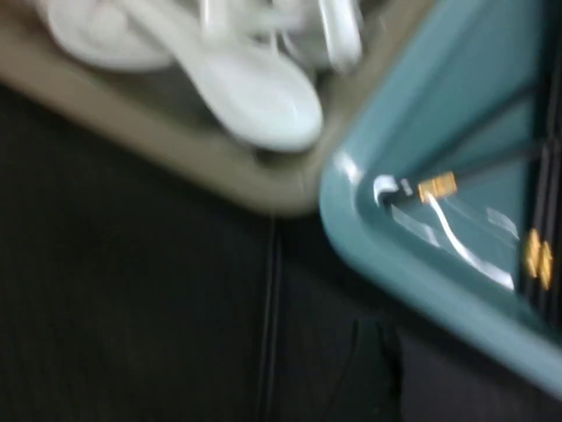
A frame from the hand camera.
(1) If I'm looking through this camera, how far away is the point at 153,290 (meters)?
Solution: Around 0.299 meters.
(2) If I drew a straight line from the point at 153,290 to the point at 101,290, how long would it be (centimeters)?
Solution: Around 2.7 centimeters, point to point.
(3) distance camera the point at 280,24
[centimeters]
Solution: The depth is 24.5 centimeters.
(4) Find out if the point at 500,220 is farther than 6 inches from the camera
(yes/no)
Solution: Yes.
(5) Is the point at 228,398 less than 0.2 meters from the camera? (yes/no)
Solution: No.
